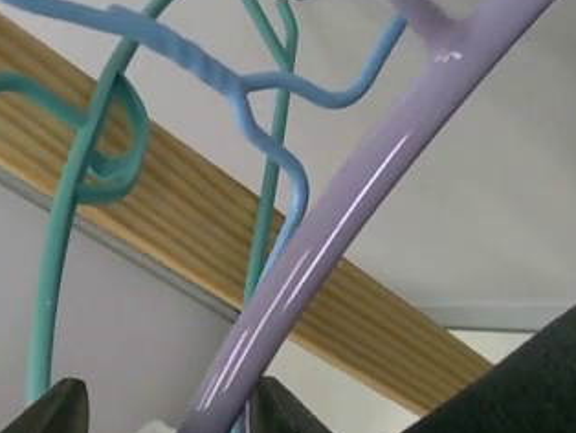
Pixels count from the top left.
What distance is the surface at <210, 362> from the camera at?

102.3 cm.

The surface at <87, 222> to the surface at <140, 111>, how far?

65.2 cm.

Need the farther of the surface at <443, 265> and the surface at <140, 111> from the camera.

The surface at <443, 265>.

Give me the depth of the surface at <131, 400>.

94.0 cm.

What distance is the surface at <87, 222> from the camera at?

88.9 cm.

Report the depth value at the surface at <175, 351>.

98.7 cm.

What is the Euclidean distance between the surface at <353, 375> and the surface at <175, 351>?

65.5 cm.

